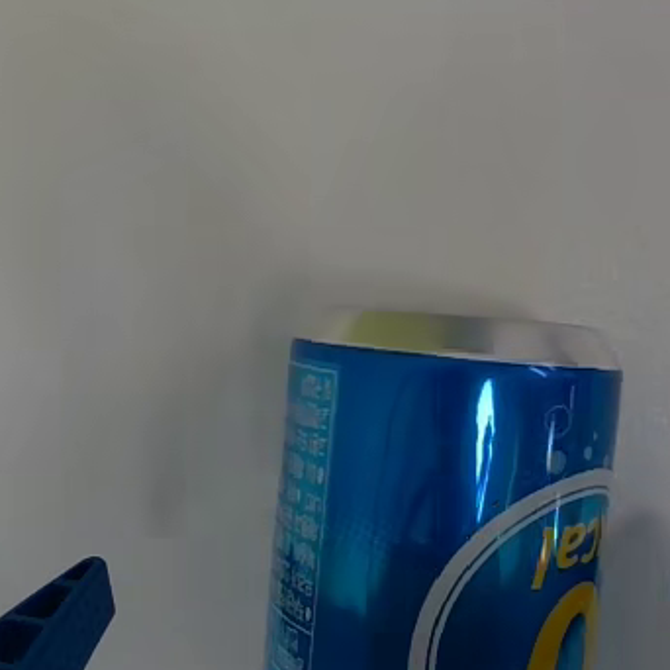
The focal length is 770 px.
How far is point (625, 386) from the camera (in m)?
0.146
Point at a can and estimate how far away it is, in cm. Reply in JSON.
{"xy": [449, 645], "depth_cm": 10.2}
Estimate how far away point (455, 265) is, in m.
0.147
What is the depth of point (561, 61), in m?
0.146
